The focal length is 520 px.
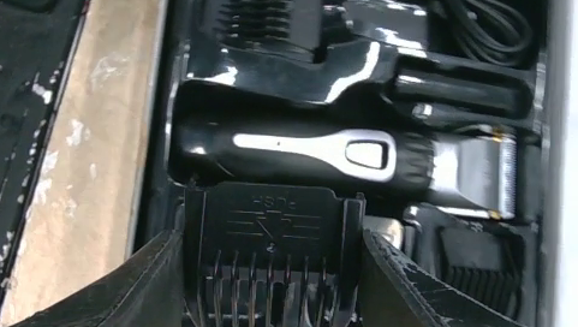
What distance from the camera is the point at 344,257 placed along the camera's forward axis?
16.1 centimetres

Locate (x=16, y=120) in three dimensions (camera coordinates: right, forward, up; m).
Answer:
(-0.132, 0.248, 0.021)

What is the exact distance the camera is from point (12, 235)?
9.61 inches

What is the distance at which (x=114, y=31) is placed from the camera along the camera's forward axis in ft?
0.88

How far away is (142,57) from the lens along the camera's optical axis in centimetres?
26.9

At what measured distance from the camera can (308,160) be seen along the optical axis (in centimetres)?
23.8

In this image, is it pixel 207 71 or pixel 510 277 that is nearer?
pixel 207 71

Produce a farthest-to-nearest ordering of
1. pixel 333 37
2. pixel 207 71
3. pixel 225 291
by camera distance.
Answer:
pixel 333 37 → pixel 207 71 → pixel 225 291

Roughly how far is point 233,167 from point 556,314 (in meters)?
0.17

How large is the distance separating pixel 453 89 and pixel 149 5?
0.16 metres

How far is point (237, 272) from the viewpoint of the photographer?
0.16 m

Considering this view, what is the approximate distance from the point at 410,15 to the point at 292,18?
0.09 metres

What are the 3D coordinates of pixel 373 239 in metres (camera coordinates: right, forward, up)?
(0.021, 0.131, -0.019)

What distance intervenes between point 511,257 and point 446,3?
142 mm

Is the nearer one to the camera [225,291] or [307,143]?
[225,291]

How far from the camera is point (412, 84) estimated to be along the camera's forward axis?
256mm

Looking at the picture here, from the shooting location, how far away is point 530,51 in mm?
280

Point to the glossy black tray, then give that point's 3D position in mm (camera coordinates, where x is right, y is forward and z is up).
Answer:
(291,76), at (1, 236, 39)
